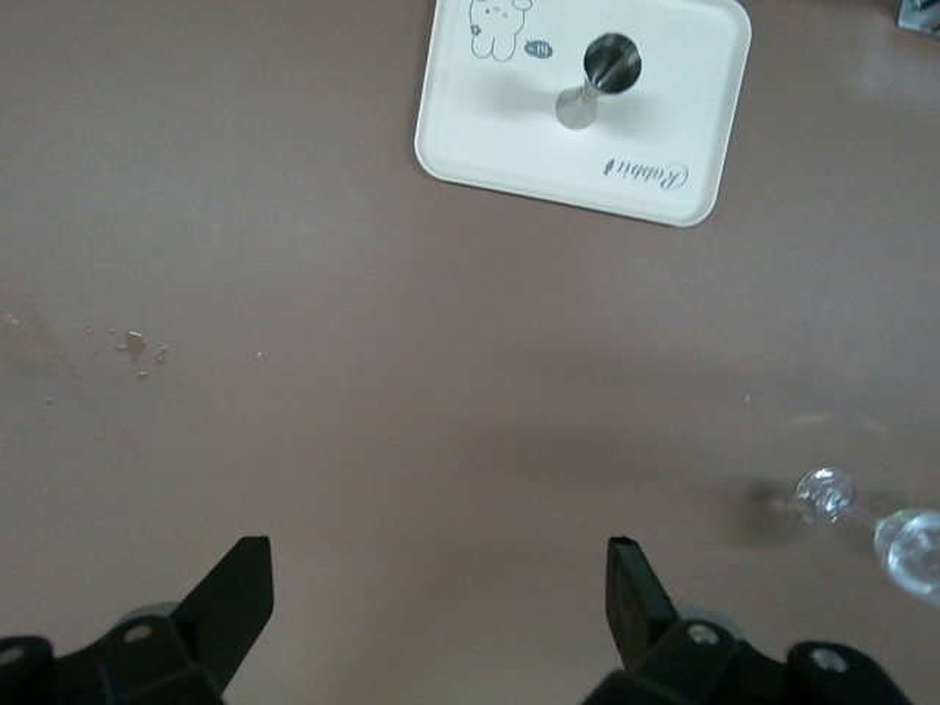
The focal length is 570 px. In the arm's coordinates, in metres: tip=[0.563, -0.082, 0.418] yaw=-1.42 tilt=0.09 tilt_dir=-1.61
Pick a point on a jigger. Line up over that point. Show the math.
Jigger: at (611, 58)
Spot straight below the gripper: (430, 377)
Error right in the image ≈ 0.148 m
Error up in the image ≈ 0.267 m
Image right, in the arm's axes = (cos(yaw), sin(yaw)) = (cos(-1.42), sin(-1.42)) = (0.150, -0.989)
Image up, in the arm's axes = (-sin(yaw), cos(yaw)) = (0.989, 0.150)
Move = error right * image right + error up * image up = 0.148 * (0.150, -0.989) + 0.267 * (0.989, 0.150) = (0.286, -0.106) m
Goal = tip + move = (0.563, -0.082) + (0.286, -0.106) = (0.849, -0.188) m
Distance to move = sqrt(0.286^2 + (-0.106)^2) = 0.305 m
Lined up before the move (within 0.02 m)? 0.305 >= 0.02, so no
